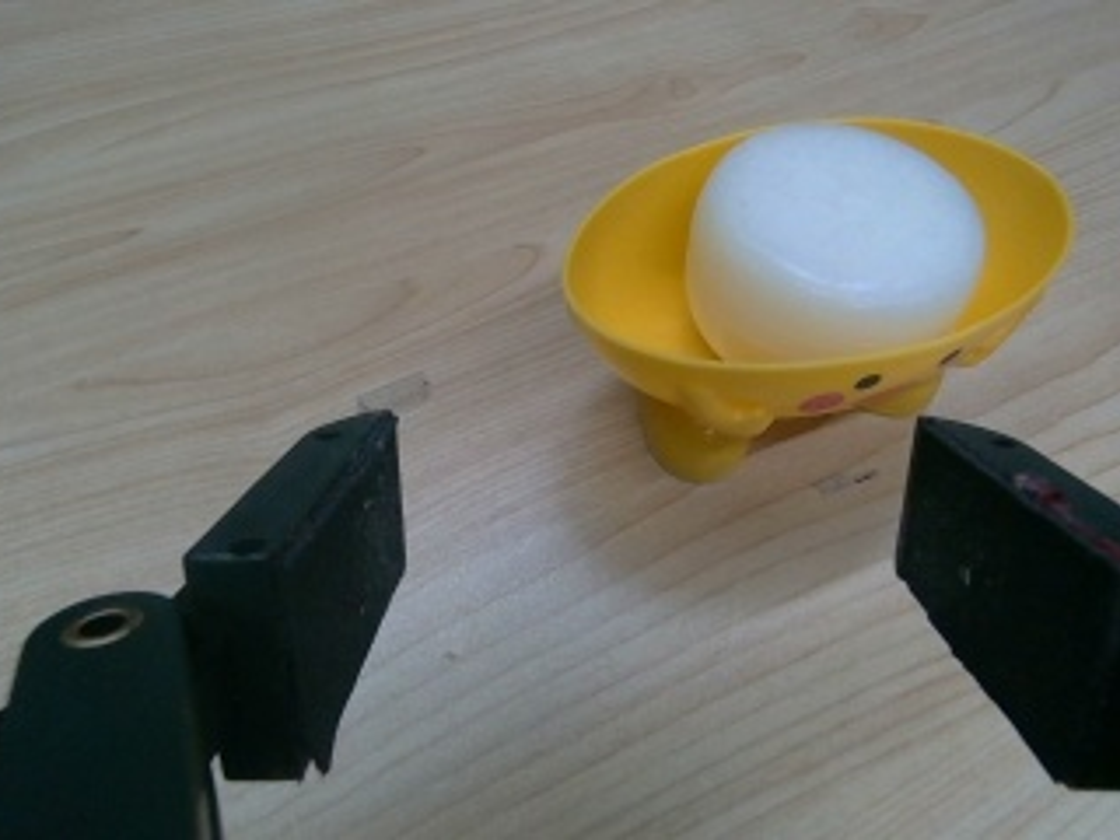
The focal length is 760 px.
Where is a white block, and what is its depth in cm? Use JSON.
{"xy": [834, 236], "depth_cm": 16.0}
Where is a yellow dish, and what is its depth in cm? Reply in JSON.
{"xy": [624, 299], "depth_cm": 18.6}
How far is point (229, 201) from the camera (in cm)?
25.4
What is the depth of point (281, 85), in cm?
29.0
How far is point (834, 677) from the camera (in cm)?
17.5
